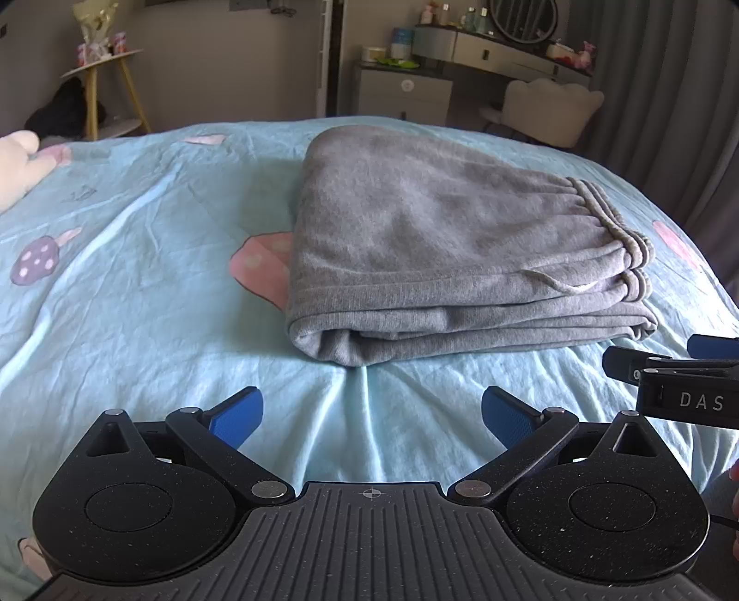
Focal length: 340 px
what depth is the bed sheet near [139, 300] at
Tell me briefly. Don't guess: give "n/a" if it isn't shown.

It's about 221 mm away.

